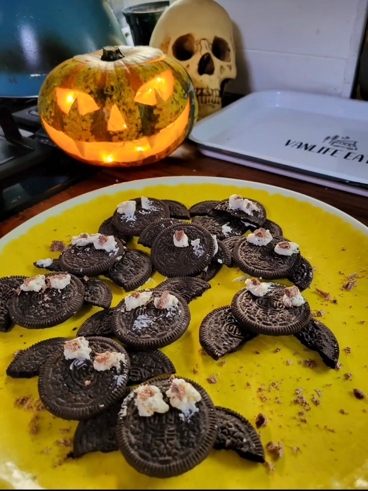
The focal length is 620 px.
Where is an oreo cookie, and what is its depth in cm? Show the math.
Position in the image: (166, 434)
Opposite edges: (119, 445), (216, 423)
Size in the image = √((216 - 119)² + (445 - 423)²) = 99 px
Physical size ≈ 4.5 cm
Distance = focal length · physical size / size in the image = 620 · 4.5 / 99 = 28.2 cm
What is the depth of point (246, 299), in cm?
33.4
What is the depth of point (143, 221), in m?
0.387
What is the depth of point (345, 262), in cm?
35.9
